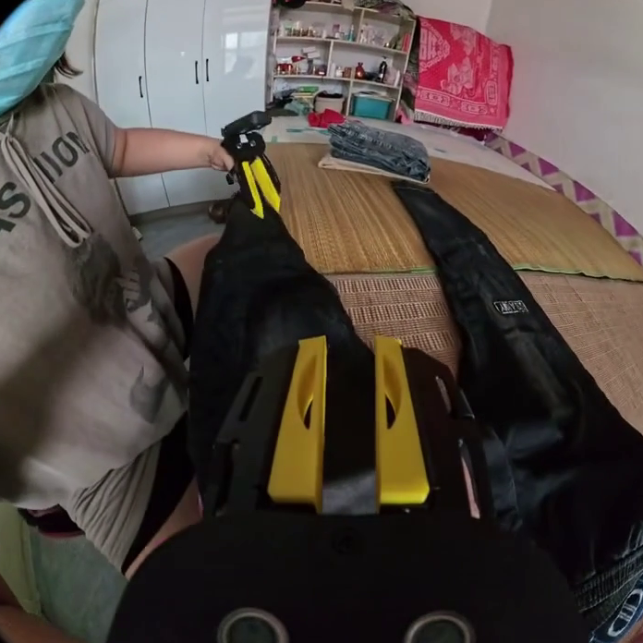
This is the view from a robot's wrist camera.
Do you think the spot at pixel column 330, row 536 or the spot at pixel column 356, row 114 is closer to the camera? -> the spot at pixel column 330, row 536
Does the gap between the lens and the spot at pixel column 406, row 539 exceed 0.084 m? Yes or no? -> no
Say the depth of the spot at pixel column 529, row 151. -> about 1.65 m
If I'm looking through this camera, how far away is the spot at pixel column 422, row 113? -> about 1.95 m
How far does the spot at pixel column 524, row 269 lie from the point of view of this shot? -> about 0.66 m
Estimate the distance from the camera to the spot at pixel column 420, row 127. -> about 2.11 m
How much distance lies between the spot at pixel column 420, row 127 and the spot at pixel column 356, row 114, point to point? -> about 0.70 m
